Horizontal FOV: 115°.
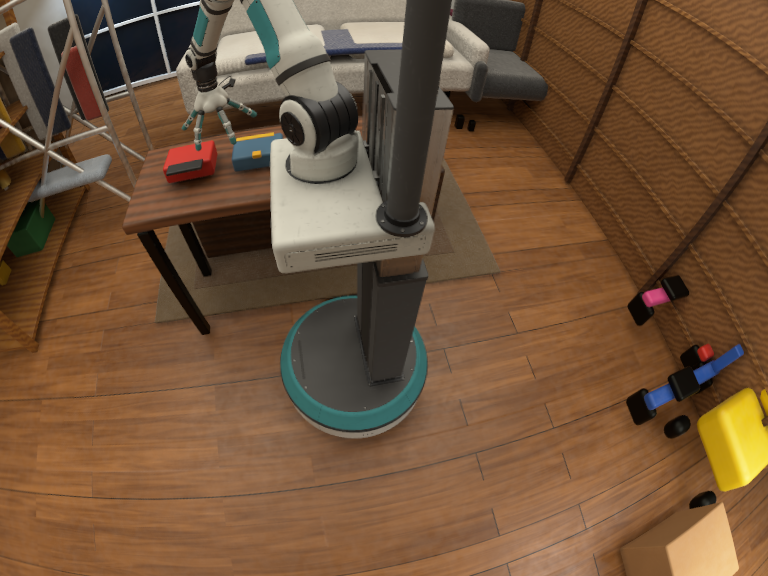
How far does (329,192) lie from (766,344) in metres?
2.03

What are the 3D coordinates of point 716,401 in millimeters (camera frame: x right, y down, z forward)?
(1805, 616, 1465)

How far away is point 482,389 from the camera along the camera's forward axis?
1.70 metres

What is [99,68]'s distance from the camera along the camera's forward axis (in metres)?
2.95

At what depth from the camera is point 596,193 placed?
2.35m

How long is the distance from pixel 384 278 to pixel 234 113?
2855 mm

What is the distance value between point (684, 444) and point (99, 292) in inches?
135.74

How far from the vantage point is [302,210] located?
65.2cm

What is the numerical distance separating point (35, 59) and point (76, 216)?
128.8cm

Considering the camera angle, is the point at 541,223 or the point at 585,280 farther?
the point at 541,223

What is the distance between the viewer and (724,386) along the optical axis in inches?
56.29

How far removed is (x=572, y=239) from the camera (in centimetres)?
229.1

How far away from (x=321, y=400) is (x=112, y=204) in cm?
221.0

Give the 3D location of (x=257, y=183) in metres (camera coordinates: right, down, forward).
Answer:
(-0.419, -0.346, 1.191)

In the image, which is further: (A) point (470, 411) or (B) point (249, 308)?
(B) point (249, 308)

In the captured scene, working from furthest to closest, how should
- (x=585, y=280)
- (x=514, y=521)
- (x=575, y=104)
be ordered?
(x=575, y=104), (x=585, y=280), (x=514, y=521)

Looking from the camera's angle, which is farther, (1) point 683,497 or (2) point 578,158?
(2) point 578,158

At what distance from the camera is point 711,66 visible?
1.18m

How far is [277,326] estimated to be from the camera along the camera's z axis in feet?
5.97

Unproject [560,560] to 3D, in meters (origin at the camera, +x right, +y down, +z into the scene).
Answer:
(0.760, 1.173, 1.237)

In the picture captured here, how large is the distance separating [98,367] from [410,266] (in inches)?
69.96

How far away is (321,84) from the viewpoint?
1.895 ft

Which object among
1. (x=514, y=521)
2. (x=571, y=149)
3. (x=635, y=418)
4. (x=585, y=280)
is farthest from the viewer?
(x=571, y=149)
